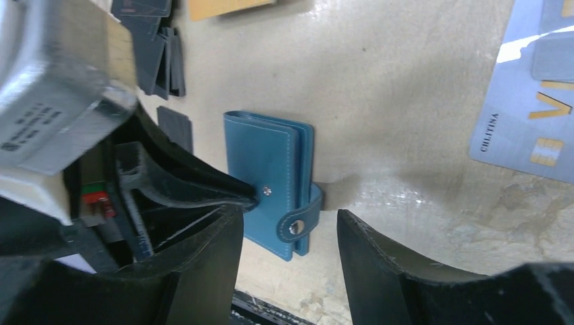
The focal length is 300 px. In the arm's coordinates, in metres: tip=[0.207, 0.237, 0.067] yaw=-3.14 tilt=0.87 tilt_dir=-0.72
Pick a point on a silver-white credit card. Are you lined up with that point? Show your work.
Silver-white credit card: pixel (522, 135)
Where the gripper would land, going straight down: (349, 188)
Offset right in the image ≈ 0.083 m
Offset up in the image ≈ 0.044 m
Image right, in the arm's axes = (cos(yaw), sin(yaw)) = (cos(-3.14), sin(-3.14)) = (-1.000, -0.002)
Image up, in the arm's axes = (-sin(yaw), cos(yaw)) = (0.002, -1.000)
Move = offset right * image right + offset up * image up = 0.083 * (-1.000, -0.002) + 0.044 * (0.002, -1.000) = (-0.083, -0.044) m
New position = tip + move = (0.207, 0.237) + (-0.083, -0.044) = (0.124, 0.193) m
Length of the move = sqrt((-0.083)^2 + (-0.044)^2) = 0.094 m
Lined up (within 0.02 m)? 0.094 >= 0.02, so no
